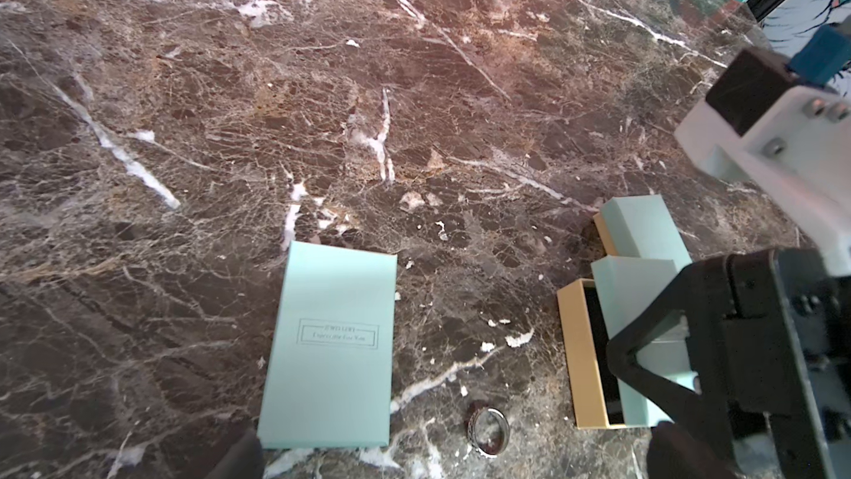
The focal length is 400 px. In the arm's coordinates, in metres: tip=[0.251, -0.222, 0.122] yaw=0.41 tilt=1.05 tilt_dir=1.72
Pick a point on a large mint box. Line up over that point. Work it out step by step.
Large mint box: at (325, 407)
Where the gripper would land: (367, 451)
Error right in the image ≈ -0.020 m
Error up in the image ≈ 0.015 m
Image right, in the arm's axes = (cos(yaw), sin(yaw)) = (cos(0.41), sin(0.41)) = (0.917, 0.399)
Image up, in the arm's axes = (-sin(yaw), cos(yaw)) = (-0.399, 0.917)
Move = error right * image right + error up * image up = -0.020 * (0.917, 0.399) + 0.015 * (-0.399, 0.917) = (-0.024, 0.006) m
New position = tip + move = (0.251, -0.222) + (-0.024, 0.006) = (0.227, -0.216) m
Length of the move = sqrt((-0.024)^2 + 0.006^2) = 0.025 m
Lined up before the move (within 0.02 m)? 0.025 >= 0.02, so no
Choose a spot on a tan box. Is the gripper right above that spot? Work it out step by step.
Tan box: at (588, 399)
Where the gripper would land: (367, 451)
Error right in the image ≈ 0.125 m
Error up in the image ≈ 0.025 m
Image right, in the arm's axes = (cos(yaw), sin(yaw)) = (cos(0.41), sin(0.41)) = (0.917, 0.399)
Image up, in the arm's axes = (-sin(yaw), cos(yaw)) = (-0.399, 0.917)
Move = error right * image right + error up * image up = 0.125 * (0.917, 0.399) + 0.025 * (-0.399, 0.917) = (0.105, 0.073) m
New position = tip + move = (0.251, -0.222) + (0.105, 0.073) = (0.356, -0.149) m
Length of the move = sqrt(0.105^2 + 0.073^2) = 0.128 m
Lined up (within 0.02 m)? 0.128 >= 0.02, so no
